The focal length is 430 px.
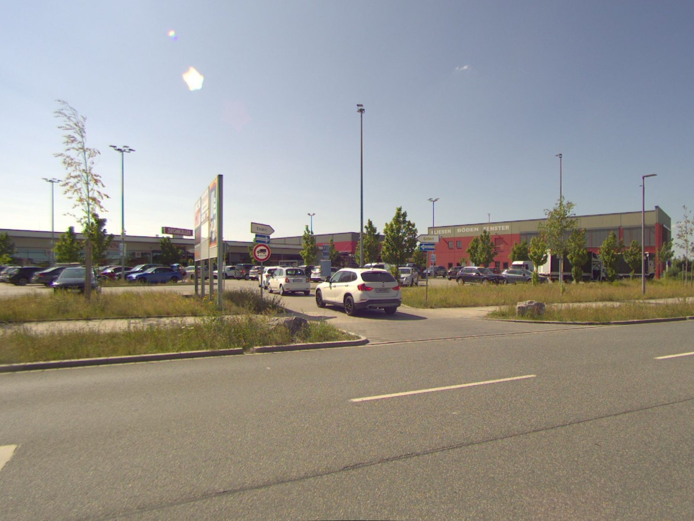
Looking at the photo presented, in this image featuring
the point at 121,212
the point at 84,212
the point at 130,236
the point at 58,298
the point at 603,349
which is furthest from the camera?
the point at 130,236

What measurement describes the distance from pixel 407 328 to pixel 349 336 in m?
2.39

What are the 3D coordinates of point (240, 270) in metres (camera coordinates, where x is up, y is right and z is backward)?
(-1.10, -12.20, -49.08)

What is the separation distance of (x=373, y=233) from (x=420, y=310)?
27915 mm

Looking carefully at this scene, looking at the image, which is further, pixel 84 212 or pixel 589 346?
pixel 84 212

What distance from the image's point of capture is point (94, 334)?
922 cm

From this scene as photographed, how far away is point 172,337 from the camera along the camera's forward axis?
824cm

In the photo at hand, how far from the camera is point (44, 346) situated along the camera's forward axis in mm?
7788

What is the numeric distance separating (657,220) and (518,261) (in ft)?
94.0

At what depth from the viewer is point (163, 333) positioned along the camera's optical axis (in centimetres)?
827

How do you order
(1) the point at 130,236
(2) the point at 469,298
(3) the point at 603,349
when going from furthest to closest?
1. (1) the point at 130,236
2. (2) the point at 469,298
3. (3) the point at 603,349

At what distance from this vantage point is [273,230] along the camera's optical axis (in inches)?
600

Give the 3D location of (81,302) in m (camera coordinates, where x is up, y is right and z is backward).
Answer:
(-1.17, -7.61, -12.45)

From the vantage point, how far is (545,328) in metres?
11.4

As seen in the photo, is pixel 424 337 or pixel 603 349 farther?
pixel 424 337

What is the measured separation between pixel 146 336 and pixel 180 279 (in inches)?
1015

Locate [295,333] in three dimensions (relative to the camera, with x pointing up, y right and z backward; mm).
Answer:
(-1543, -1135, -9403)

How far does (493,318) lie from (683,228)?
32118 mm

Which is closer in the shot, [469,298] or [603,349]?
[603,349]

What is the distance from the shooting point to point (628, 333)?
33.9 ft

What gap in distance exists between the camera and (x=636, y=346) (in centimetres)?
848

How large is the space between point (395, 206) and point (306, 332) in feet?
57.4

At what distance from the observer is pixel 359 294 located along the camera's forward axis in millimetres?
13778
